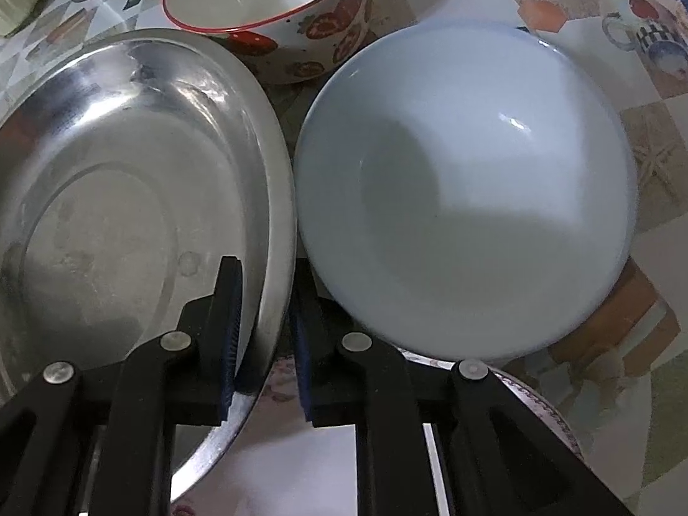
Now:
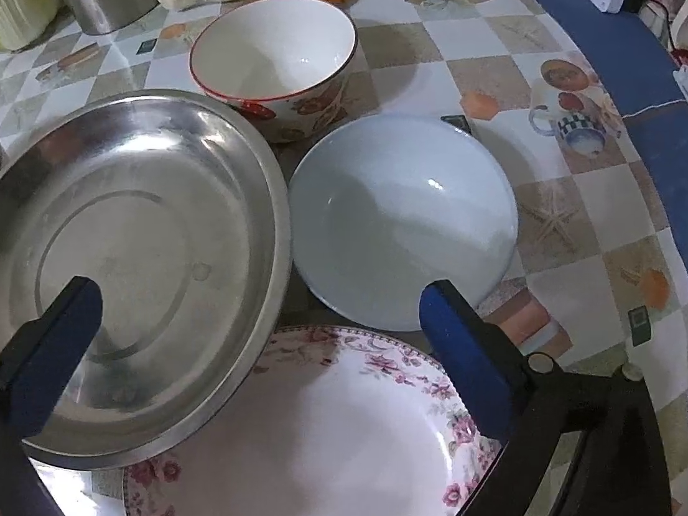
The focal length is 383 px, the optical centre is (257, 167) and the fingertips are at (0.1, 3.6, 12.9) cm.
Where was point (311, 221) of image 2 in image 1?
[335, 191]
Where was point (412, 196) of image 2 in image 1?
[480, 141]
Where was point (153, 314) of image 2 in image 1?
[135, 324]
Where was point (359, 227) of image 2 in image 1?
[407, 196]
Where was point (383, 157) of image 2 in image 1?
[432, 86]
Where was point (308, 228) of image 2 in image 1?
[332, 202]
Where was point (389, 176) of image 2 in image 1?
[443, 114]
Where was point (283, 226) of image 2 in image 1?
[281, 195]
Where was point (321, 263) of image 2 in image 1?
[356, 259]
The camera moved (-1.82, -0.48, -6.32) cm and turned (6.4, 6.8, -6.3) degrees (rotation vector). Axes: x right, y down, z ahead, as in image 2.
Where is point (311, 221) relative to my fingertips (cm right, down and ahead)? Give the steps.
Same point in image 1: (335, 191)
Lens distortion: small
Without the rotation = (335, 191) rotated by (-6.4, -6.8, 6.3) degrees = (284, 240)
Disparity in x = 284 - 311 = -27 px
Pixels from centre = 284 - 257 = 27 px
Depth = (focal length * move right - pixels from centre * move ahead) / disparity = (383 * (-1.82) - 27 * (-6.32)) / (-27) = (-697.06 - (-170.64)) / (-27) = -526.42 / (-27) = 19.5 cm
Right of the camera = (x - centre x) * depth / focal length = (311 - 257) * 19.5 / 383 = 2.7 cm
Down from the camera = (y - centre y) * depth / focal length = (221 - 167) * 19.5 / 383 = 2.7 cm
Offset = (right, down, depth) - fingertips = (2.7, 2.7, 19.5) - (0.1, 3.6, 12.9) = (2.6, -0.9, 6.6) cm
Between the fingers? no
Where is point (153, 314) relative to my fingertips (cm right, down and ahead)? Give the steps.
Same point in image 1: (135, 324)
Lens distortion: noticeable, but triangulation still works here
Without the rotation = (135, 324) rotated by (-6.4, -6.8, 6.3) degrees = (53, 367)
Disparity in x = 53 - 153 = -100 px
Pixels from centre = 53 - 257 = -204 px
Depth = (focal length * move right - pixels from centre * move ahead) / disparity = (383 * (-1.82) - (-204) * (-6.32)) / (-100) = (-697.06 - 1289.28) / (-100) = -1986.34 / (-100) = 19.9 cm
Right of the camera ≈ -5.9 cm
Down from the camera ≈ 8.2 cm
Offset = (right, down, depth) - fingertips = (-5.9, 8.2, 19.9) - (0.1, 3.6, 12.9) = (-6.0, 4.6, 7.0) cm
Between the fingers? no
